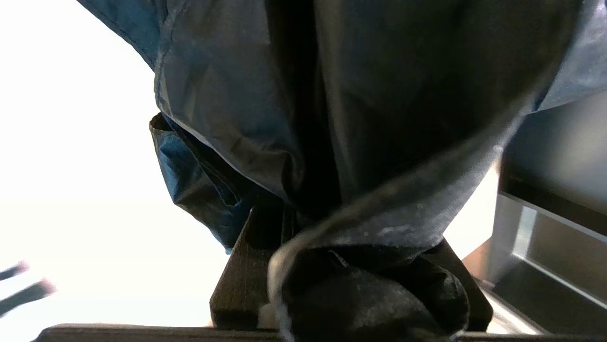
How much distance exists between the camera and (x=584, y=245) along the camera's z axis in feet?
1.880

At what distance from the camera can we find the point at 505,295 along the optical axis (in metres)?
0.654

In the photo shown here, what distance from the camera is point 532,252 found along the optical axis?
2.210 ft

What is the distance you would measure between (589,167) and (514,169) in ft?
0.314

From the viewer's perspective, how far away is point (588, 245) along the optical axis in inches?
22.28

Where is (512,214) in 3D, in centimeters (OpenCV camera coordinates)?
(41.8, 8.5, 61.0)

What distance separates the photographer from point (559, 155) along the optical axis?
44.1 centimetres

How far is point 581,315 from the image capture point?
1.925 ft

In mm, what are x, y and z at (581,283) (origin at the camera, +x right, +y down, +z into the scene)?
(556, 223, 609)

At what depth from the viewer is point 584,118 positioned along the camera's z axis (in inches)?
15.61

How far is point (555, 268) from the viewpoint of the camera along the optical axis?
64.6 cm

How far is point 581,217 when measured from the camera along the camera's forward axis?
0.434 meters

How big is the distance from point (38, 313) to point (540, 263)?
104.5cm

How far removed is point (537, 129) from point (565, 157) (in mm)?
54

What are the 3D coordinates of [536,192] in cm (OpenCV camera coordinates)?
(37.2, 3.2, 48.6)

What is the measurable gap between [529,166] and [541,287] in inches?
13.18

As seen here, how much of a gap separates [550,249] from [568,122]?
0.359 m
